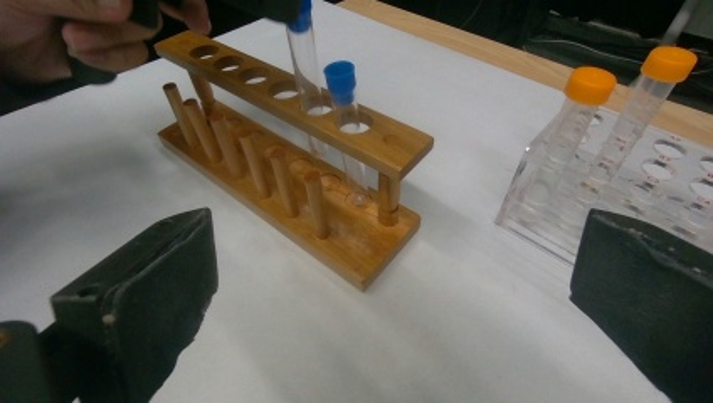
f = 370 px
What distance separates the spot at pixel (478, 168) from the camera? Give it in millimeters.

314 mm

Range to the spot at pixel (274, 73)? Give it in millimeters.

259 mm

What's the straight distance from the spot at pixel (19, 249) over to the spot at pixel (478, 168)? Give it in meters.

0.361 m

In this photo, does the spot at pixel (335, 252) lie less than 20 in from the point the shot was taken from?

yes

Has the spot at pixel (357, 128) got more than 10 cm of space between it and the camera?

yes

